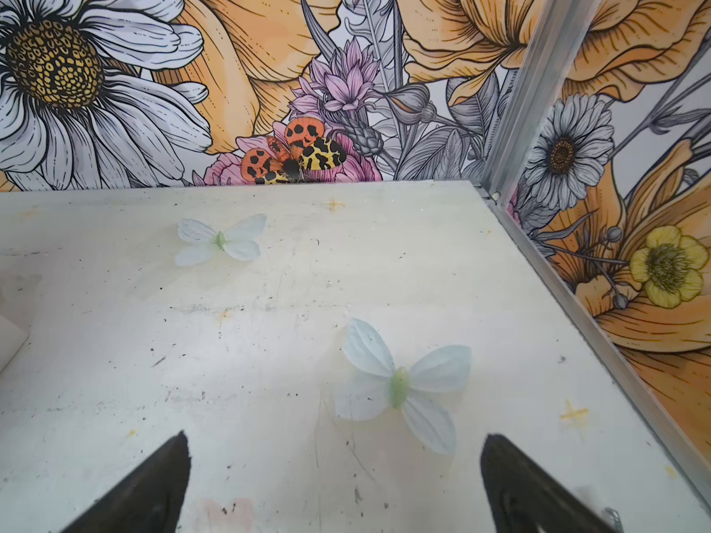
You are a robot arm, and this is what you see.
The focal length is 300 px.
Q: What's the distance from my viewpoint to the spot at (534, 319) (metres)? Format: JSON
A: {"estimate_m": 0.279}
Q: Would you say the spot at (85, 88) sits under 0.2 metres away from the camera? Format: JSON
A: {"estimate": false}
